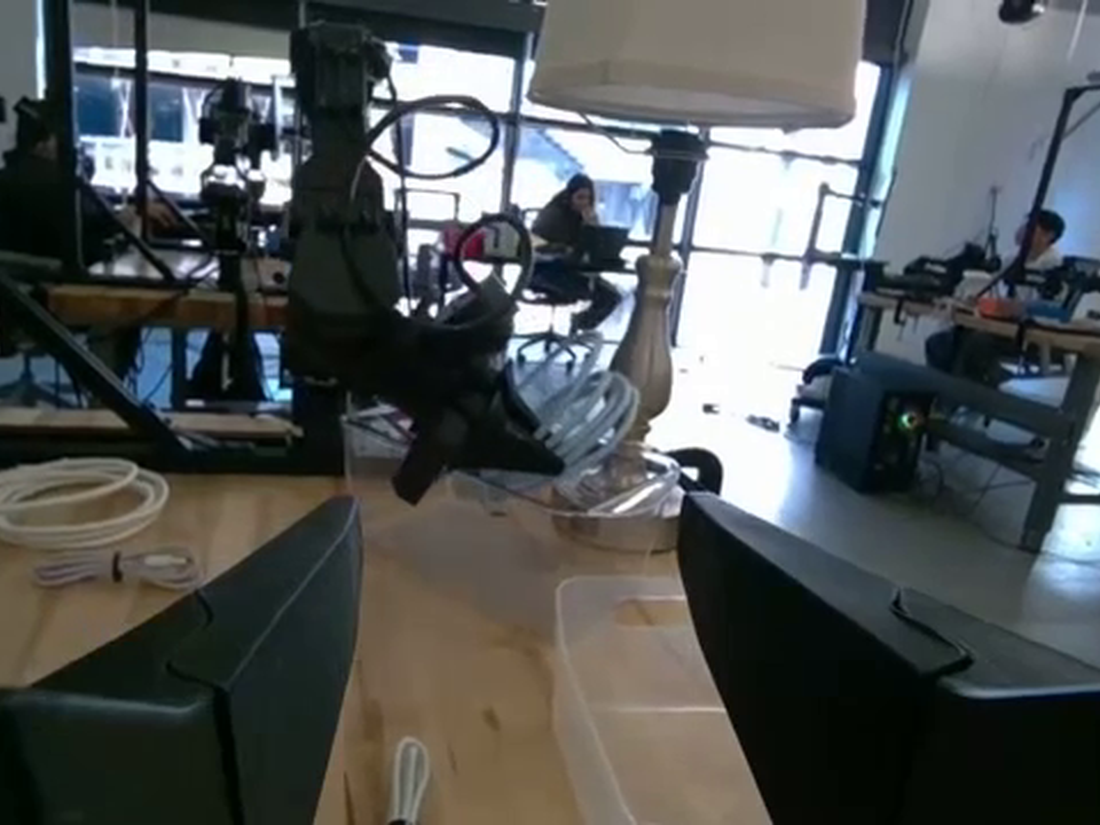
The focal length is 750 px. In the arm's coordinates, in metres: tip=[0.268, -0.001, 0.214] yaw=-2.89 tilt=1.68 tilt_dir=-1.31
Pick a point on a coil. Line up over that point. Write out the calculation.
Coil: pixel (569, 425)
Going straight down, the gripper lands: below the picture
Offset right in the picture ≈ 0.068 m
Offset up in the picture ≈ 0.431 m
Picture right, in the arm's axes = (cos(yaw), sin(yaw)) = (cos(-2.89), sin(-2.89)) = (-0.969, -0.249)
Picture up, in the arm's axes = (-sin(yaw), cos(yaw)) = (0.249, -0.969)
Move = offset right × picture right + offset up × picture up = 0.068 × (-0.969, -0.249) + 0.431 × (0.249, -0.969) = (0.041, -0.435) m
Target = tip + move = (0.268, -0.001) + (0.041, -0.435) = (0.309, -0.436) m
Distance to move = √(0.041² + (-0.435)²) = 0.437 m
Already lined up (within 0.02 m)? 0.437 ≥ 0.02, so no
